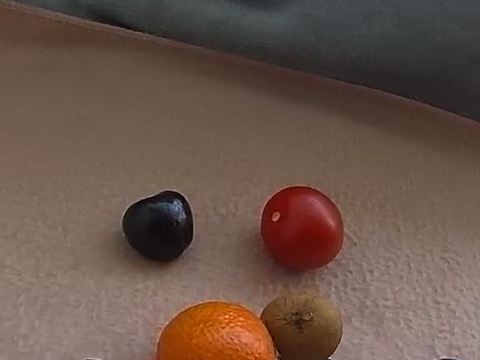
Is a rightward sweep from the image centre the one that risks meeting the dark plum?
No

Which horizontal direction in the image must a gripper holding the dark plum go to deliver it to the red tomato at (x=302, y=227), right or left?
Right

Moving your eyes upward from the bottom of the picture, which do you hit first: the dark plum or the brown longan?
The brown longan

